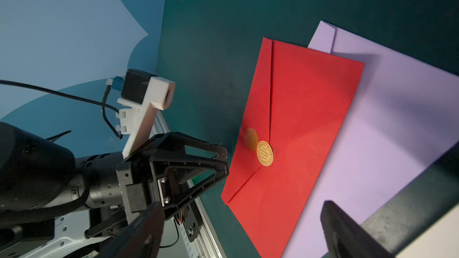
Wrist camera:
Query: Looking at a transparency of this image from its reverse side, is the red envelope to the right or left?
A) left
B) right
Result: A
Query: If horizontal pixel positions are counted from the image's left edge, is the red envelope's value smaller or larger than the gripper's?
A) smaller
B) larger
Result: B
